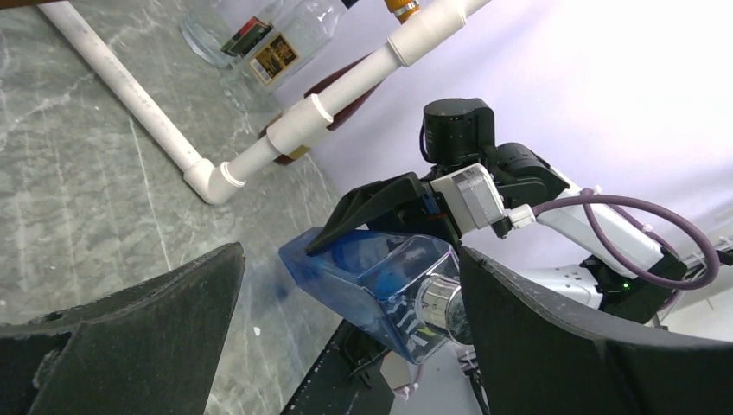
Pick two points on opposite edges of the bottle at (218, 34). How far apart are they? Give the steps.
Physical span ≈ 14.1 cm
Edge pixels: (181, 34), (266, 34)
Span in pixels = 266 - 181 = 85 px
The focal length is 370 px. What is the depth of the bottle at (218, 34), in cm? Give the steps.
Distance = focal length · physical span / span in pixels = 370 · 14.1 / 85 = 61.4 cm
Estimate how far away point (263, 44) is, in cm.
56.5
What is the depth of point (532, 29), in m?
0.691
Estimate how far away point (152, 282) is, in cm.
10.0
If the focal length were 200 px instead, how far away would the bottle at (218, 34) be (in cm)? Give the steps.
Distance = focal length · physical span / span in pixels = 200 · 14.1 / 85 = 33.2 cm
